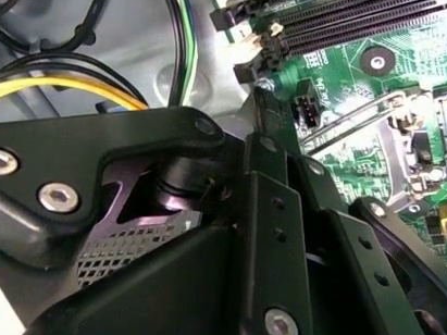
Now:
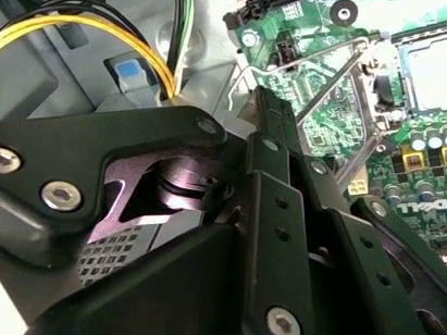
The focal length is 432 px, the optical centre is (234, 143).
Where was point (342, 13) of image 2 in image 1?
[375, 62]
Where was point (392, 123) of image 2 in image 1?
[429, 183]
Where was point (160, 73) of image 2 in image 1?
hidden
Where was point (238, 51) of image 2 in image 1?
hidden
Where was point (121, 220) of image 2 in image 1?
on the gripper
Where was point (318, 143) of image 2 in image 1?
hidden
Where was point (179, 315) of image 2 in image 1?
on the gripper
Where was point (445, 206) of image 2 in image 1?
out of view
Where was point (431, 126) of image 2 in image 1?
out of view
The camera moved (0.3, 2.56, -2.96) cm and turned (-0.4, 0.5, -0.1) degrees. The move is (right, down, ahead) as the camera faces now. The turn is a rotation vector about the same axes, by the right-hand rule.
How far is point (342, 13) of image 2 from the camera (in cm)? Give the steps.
In image 1: (375, 62)
Lens distortion: small
Without the rotation = (375, 62) rotated by (0.4, -0.5, 0.1) degrees = (371, 59)
Shift in y = 59 - 13 = 46 px
Pixels from centre = 59 - 143 = -84 px
Depth = (focal length × move down - pixels from centre × move ahead) / shift = (432 × 2.56 - (-84) × (-2.96)) / 46 = (1105.92 - 248.64) / 46 = 857.28 / 46 = 18.6 cm
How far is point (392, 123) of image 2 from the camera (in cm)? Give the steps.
In image 1: (429, 183)
Lens distortion: small
Without the rotation = (429, 183) rotated by (0.4, -0.5, 0.1) degrees = (424, 180)
Shift in y = 180 - 123 = 57 px
Pixels from centre = 180 - 143 = 37 px
Depth = (focal length × move down - pixels from centre × move ahead) / shift = (432 × 2.56 - 37 × (-2.96)) / 57 = (1105.92 - (-109.52)) / 57 = 1215.44 / 57 = 21.3 cm
